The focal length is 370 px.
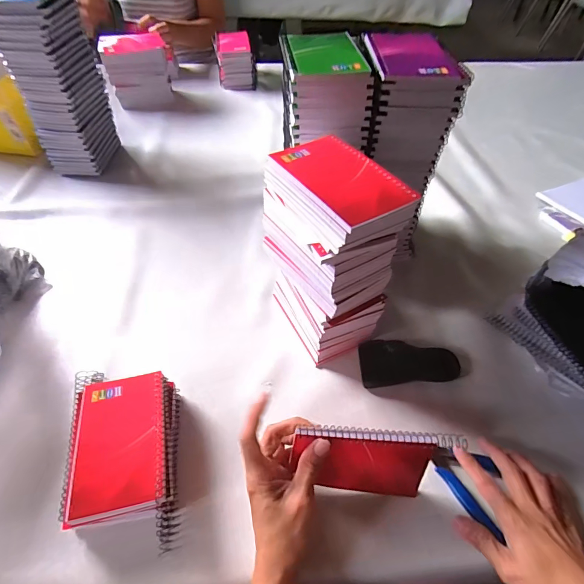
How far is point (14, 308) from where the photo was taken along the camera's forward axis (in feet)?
1.748

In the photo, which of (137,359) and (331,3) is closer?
(137,359)

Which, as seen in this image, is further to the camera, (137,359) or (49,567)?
(137,359)

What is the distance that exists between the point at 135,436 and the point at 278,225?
0.856 feet

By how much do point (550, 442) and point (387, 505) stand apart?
0.668ft

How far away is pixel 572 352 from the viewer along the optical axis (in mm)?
465

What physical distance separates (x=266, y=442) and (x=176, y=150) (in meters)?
0.671

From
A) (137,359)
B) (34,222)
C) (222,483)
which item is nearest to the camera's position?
(222,483)

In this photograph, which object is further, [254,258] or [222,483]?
[254,258]

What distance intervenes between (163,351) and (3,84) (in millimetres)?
593

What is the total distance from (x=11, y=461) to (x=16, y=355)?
0.525ft

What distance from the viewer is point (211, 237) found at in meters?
0.632

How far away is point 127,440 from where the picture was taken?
36.9 centimetres

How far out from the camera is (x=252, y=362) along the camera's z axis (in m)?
0.479

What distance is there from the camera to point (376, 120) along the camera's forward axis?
0.426 metres

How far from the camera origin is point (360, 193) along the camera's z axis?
322 mm

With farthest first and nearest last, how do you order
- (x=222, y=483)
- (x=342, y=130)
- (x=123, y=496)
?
(x=342, y=130)
(x=222, y=483)
(x=123, y=496)

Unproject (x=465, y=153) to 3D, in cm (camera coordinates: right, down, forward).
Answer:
(36.1, -28.9, 77.6)

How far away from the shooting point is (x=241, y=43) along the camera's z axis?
0.940m

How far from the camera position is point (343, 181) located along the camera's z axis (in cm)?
33.7

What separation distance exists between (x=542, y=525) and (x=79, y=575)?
1.373 ft

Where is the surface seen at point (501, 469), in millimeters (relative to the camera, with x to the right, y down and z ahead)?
(212, 180, 379)

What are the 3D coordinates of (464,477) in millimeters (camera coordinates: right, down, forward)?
(177, 191, 384)
